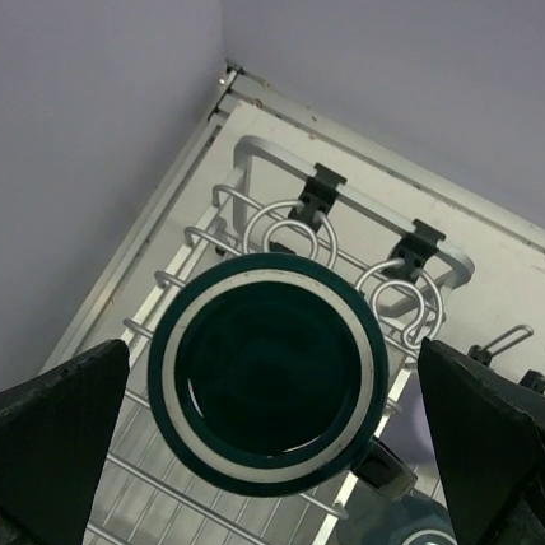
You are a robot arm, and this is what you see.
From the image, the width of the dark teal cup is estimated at 79 mm.
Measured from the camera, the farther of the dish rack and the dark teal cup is the dish rack.
